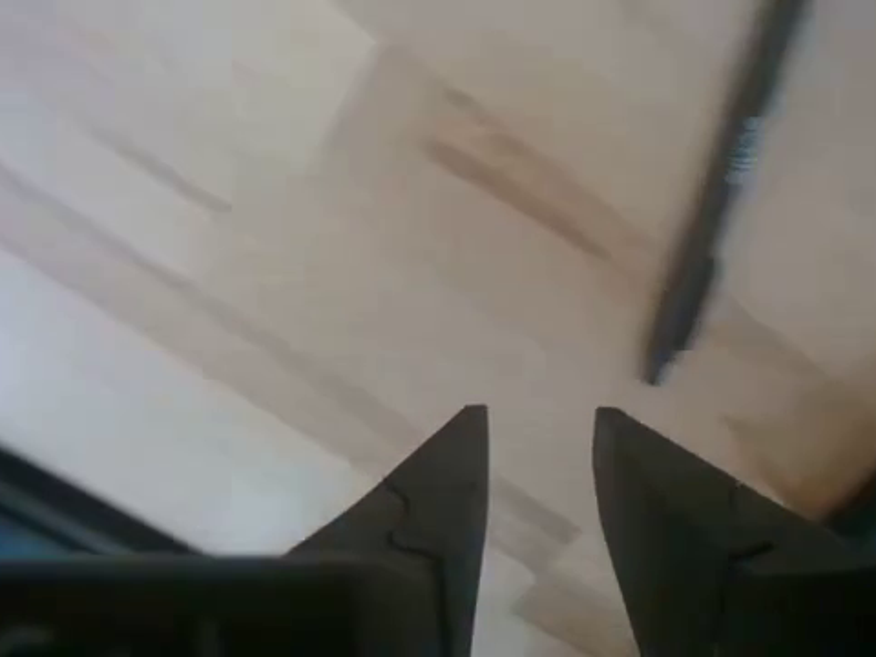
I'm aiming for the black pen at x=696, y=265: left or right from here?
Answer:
My answer: right.
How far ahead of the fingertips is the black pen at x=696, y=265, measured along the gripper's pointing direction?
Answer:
0.082 meters from the fingertips.
